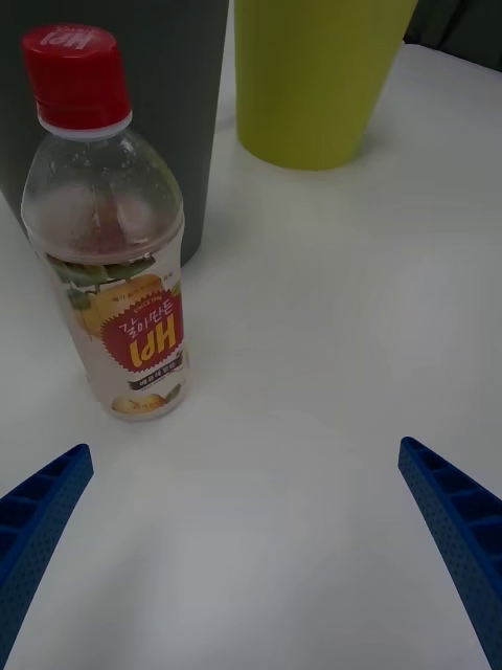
Measure how much further back the point at <327, 349> is relative to the point at <209, 559>.
About 96 mm.
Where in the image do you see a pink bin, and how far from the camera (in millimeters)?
I can't tell, because I don't see any pink bin.
Which is farther away in this picture, the point at <356, 554> or the point at <178, 254>?
The point at <356, 554>.
At which pixel can you see the gray bin, and how far away, in millimeters?
<177, 63>, 222 mm
Give a pixel on the bottle, and its distance along the optical axis in millimeters.
<111, 241>, 162 mm
